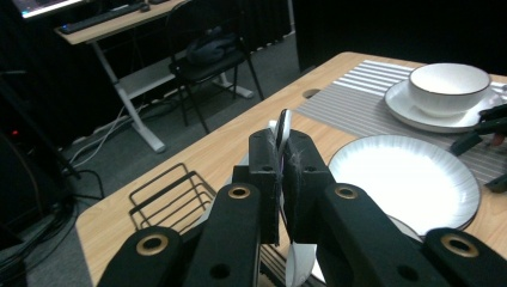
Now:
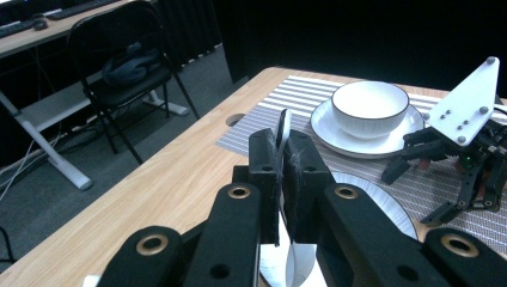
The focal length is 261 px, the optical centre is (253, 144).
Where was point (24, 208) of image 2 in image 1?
[113, 161]
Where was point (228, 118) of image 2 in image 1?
[305, 92]
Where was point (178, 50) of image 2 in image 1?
[249, 38]
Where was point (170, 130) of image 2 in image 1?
[235, 111]
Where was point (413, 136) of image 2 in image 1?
[489, 112]
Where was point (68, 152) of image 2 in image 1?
[147, 120]
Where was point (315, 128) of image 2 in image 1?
[389, 104]
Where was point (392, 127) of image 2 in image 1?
[468, 106]
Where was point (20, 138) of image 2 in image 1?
[114, 103]
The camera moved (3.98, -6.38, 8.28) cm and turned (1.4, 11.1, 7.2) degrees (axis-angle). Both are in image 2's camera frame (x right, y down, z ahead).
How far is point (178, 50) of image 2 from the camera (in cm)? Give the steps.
In image 1: (249, 38)
Lens distortion: small
Without the rotation = (249, 38) rotated by (-1.4, -11.1, -7.2) degrees = (185, 47)
Disparity in x = 185 − 178 = 7 px, too small to triangulate
Depth ≈ 236.7 cm
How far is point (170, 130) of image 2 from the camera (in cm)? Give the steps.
In image 1: (235, 111)
Lens distortion: small
Without the rotation = (235, 111) rotated by (-1.4, -11.1, -7.2) degrees = (179, 122)
Disparity in x = 179 − 170 = 9 px, too small to triangulate
Depth ≈ 169.4 cm
